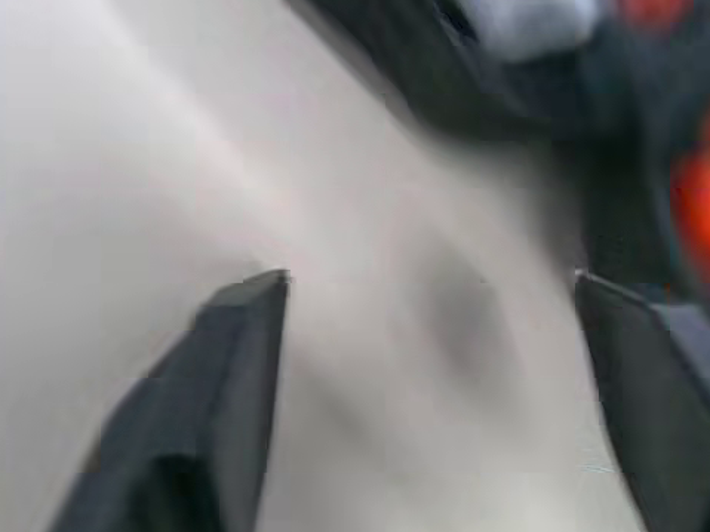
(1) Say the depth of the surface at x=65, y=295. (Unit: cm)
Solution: 10.2 centimetres
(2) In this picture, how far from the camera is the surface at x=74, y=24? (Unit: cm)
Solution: 12.3 centimetres
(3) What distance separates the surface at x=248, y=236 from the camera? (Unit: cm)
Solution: 11.4 centimetres
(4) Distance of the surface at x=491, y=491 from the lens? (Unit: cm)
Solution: 10.8 centimetres
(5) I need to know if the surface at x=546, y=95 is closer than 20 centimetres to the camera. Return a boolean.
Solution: True
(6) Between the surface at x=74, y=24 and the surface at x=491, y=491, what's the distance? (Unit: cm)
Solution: 12.5 centimetres
